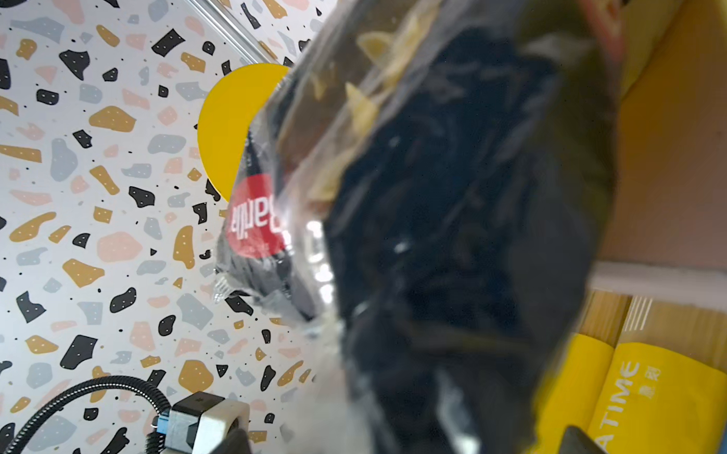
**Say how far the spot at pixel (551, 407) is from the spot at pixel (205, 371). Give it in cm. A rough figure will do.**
66 centimetres

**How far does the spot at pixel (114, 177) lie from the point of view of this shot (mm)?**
676 millimetres

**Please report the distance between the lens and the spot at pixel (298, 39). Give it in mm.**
627 millimetres

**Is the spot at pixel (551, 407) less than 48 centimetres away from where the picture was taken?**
yep

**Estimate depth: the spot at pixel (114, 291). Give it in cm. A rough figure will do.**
68 centimetres

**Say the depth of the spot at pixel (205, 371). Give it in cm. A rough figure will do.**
73 centimetres

